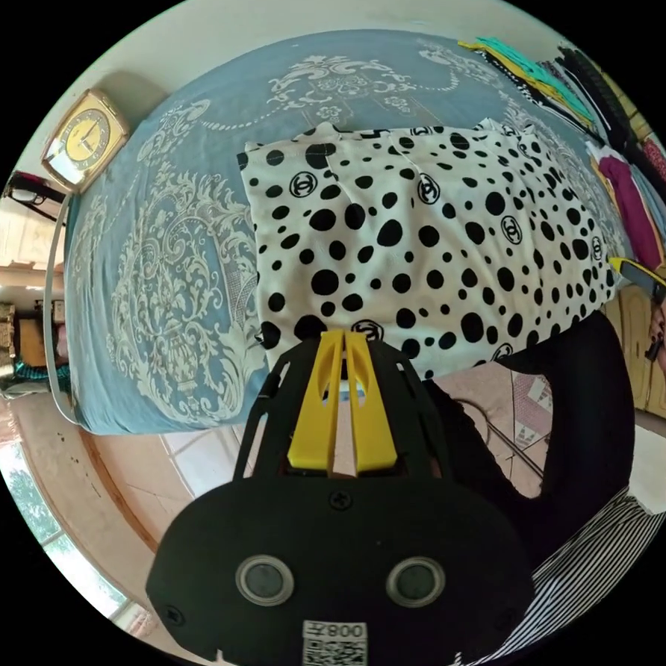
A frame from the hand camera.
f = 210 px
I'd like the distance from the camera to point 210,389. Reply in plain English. Around 30.0 cm.
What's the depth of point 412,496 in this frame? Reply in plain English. 4.5 cm or so.
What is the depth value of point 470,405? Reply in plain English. It's about 89.5 cm away.
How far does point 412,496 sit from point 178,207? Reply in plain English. They're about 52.1 cm apart.
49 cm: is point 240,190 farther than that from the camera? No.
